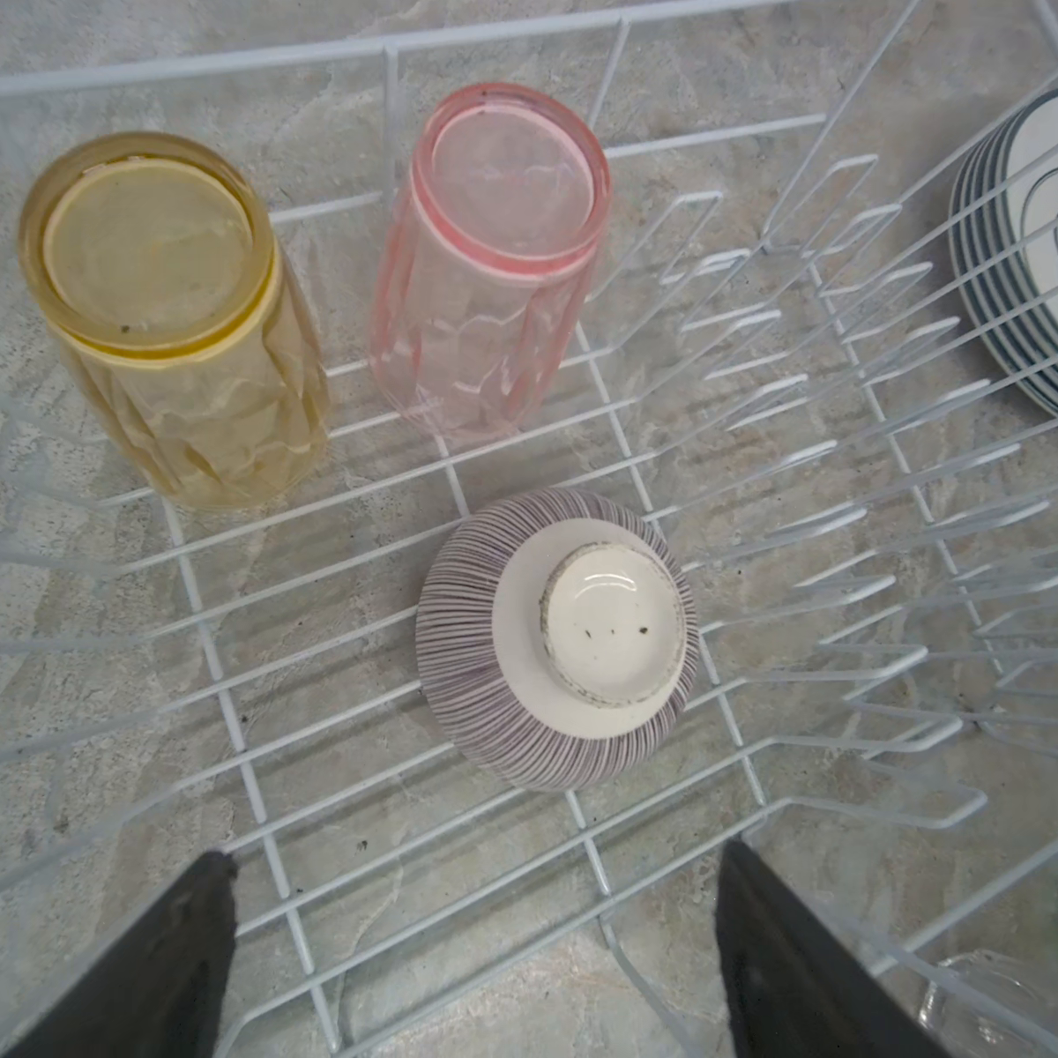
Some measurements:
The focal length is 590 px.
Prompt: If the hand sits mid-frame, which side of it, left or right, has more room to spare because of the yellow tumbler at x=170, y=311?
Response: right

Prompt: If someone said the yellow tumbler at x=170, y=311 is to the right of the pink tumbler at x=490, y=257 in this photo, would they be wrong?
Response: yes

